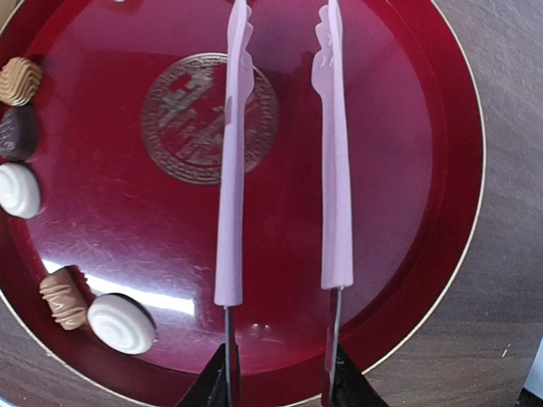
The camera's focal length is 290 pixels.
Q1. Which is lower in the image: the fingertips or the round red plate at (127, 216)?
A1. the fingertips

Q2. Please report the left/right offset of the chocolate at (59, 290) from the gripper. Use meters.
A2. left: 0.113 m

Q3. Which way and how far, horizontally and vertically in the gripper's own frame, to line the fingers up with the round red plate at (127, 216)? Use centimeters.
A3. left: 7.7 cm and up: 2.7 cm

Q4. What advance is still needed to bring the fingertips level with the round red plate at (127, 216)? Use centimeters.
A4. ~5.6 cm

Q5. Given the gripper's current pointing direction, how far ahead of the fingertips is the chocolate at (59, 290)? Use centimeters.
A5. ~2.4 cm

